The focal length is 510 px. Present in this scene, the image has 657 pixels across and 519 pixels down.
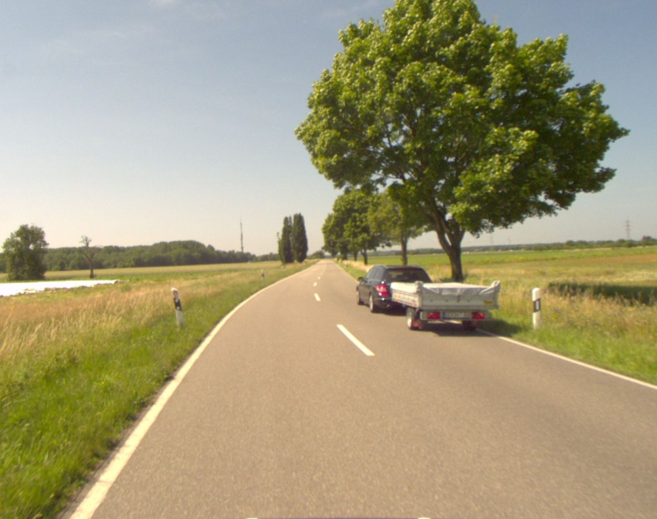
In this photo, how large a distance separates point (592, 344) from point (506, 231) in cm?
1230

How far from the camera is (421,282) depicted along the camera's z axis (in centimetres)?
1304

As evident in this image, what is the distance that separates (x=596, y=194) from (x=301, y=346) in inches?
663

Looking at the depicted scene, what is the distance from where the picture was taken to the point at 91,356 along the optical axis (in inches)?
337

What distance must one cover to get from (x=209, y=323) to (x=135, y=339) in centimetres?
209

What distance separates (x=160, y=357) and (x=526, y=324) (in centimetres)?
611

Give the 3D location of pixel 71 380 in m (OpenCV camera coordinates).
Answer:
(-3.61, 1.70, 6.64)

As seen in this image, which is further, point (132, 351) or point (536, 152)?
point (536, 152)

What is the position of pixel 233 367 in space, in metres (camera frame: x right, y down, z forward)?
(-1.54, 1.71, 7.88)

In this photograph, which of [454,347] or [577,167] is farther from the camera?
[577,167]

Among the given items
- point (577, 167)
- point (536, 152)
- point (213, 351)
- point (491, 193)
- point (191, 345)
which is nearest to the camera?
point (191, 345)

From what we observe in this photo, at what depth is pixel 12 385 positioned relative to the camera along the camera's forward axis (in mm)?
6151

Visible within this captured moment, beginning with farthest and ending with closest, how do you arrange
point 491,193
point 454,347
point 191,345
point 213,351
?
point 491,193, point 454,347, point 213,351, point 191,345

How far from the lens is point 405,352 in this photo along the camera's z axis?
944 cm

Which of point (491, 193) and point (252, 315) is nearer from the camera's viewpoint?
point (252, 315)

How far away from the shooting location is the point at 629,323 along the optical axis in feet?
35.9

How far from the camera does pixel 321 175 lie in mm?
23978

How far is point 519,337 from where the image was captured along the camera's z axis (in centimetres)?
922

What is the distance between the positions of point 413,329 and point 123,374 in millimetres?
7696

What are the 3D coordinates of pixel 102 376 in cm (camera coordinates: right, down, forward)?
(-333, 172, 702)

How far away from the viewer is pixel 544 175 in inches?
706

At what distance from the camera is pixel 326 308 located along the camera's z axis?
17523 millimetres

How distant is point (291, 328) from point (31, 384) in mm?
6898
